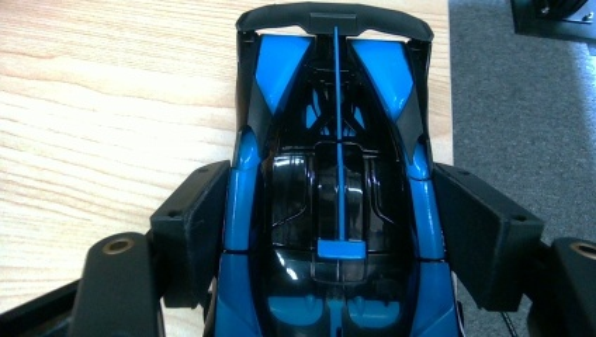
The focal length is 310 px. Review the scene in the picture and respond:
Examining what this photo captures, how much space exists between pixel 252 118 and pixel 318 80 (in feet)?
0.082

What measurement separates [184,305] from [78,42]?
0.182m

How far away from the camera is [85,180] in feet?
0.475

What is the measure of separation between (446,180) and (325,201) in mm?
34

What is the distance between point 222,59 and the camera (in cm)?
17.4

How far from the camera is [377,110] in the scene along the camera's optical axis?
0.312ft

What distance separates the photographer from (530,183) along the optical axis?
0.792 m

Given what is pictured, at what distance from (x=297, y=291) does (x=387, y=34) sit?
8.6 cm

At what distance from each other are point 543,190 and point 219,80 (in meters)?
0.926

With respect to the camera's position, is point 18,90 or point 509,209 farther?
point 18,90

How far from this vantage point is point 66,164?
0.148m

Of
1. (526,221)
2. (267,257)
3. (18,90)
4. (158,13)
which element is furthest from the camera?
(158,13)

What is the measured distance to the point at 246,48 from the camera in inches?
4.00

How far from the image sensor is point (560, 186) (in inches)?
31.12

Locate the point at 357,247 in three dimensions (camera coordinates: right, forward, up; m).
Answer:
(0.017, 0.083, -0.021)

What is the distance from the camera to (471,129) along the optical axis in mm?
849

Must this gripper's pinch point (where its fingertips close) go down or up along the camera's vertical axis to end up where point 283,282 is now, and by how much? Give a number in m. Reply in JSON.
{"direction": "down", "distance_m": 0.023}

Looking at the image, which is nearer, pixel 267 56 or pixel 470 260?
pixel 470 260

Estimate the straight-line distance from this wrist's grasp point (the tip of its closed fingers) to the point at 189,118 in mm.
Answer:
87

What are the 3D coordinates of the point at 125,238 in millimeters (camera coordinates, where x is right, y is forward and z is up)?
(-38, 67, -15)

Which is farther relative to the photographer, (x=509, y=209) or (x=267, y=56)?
(x=267, y=56)

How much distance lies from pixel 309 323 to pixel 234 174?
0.046 metres

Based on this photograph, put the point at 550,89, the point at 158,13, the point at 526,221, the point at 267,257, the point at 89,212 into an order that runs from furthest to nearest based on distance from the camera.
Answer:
1. the point at 550,89
2. the point at 158,13
3. the point at 89,212
4. the point at 267,257
5. the point at 526,221

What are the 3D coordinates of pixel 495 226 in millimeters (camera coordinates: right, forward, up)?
(44, 66, -13)

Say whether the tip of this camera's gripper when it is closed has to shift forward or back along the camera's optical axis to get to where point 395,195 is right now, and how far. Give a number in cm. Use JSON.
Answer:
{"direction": "back", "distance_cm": 2.4}

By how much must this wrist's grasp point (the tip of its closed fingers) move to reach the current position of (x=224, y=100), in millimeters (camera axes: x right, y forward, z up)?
(-48, 51, 45)

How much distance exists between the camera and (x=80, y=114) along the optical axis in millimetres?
159
